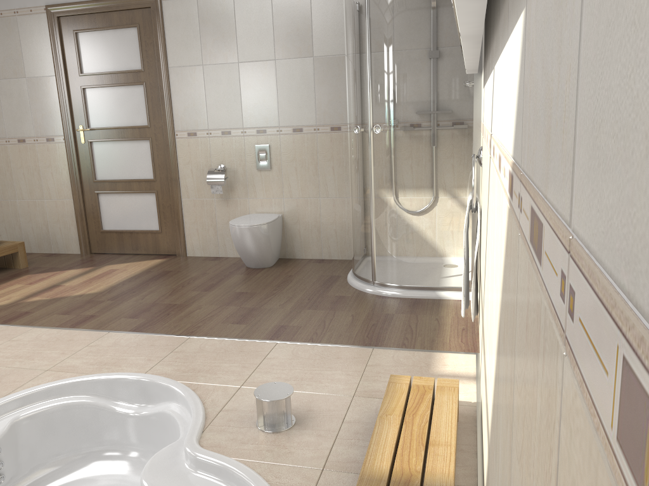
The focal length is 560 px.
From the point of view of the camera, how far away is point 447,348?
274 cm

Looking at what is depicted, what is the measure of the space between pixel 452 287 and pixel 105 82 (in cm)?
333

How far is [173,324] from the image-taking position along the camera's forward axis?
127 inches

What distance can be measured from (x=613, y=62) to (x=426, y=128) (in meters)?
3.19

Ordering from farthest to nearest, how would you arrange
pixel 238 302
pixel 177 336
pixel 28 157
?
pixel 28 157, pixel 238 302, pixel 177 336

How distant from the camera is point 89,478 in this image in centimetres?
249

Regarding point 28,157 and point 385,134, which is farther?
point 28,157

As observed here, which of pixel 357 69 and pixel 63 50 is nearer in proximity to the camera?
pixel 357 69

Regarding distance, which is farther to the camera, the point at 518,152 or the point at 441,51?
the point at 441,51

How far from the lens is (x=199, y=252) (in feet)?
15.9

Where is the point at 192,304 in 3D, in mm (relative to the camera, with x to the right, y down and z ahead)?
(-843, 390, 3585)

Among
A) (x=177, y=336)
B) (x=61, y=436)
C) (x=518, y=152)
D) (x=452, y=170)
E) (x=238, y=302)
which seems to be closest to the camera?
(x=518, y=152)

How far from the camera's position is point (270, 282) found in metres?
3.98

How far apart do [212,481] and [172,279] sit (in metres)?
2.47

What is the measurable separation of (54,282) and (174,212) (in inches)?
43.1

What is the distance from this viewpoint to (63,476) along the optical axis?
248 centimetres

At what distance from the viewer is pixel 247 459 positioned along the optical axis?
192 cm

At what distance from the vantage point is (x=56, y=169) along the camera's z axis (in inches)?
197

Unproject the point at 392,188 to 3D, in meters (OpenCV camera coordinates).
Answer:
(0.42, -0.33, 3.43)

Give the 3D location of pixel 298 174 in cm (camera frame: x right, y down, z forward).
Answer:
(-21, -54, 446)

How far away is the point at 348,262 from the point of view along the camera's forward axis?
4.44 m

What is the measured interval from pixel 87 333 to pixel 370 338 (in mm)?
1583

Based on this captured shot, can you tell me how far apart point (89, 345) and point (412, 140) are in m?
2.14
